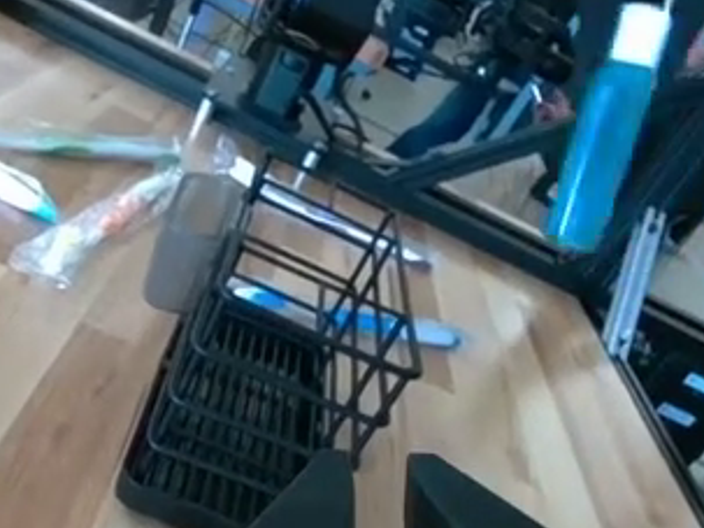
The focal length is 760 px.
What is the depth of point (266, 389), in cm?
37.1
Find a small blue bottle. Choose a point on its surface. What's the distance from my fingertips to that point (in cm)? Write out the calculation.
Where the fingertips would meet: pixel (372, 493), depth: about 11.0 cm
Small blue bottle: pixel (609, 119), depth: about 28.2 cm
Forward = object depth - fingertip depth = 28.2 - 11.0 = 17.2 cm
Right of the fingertips: about 10.6 cm
Down from the fingertips: about -11.0 cm
Straight-line distance = sqrt(forward^2 + right^2 + down^2) = sqrt(17.2^2 + 10.6^2 + (-11.0)^2) = 23.0 cm
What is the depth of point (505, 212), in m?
0.80
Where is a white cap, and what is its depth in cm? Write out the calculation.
Position in the image: (640, 33)
Opposite edges: (633, 64), (648, 6)
Size in pixels = sqrt((648 - 633)^2 + (64 - 6)^2) = 60 px
True size: about 2.1 cm
Depth = focal length * true size / size in pixels = 760 * 2.1 / 60 = 26.6 cm
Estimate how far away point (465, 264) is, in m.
0.69
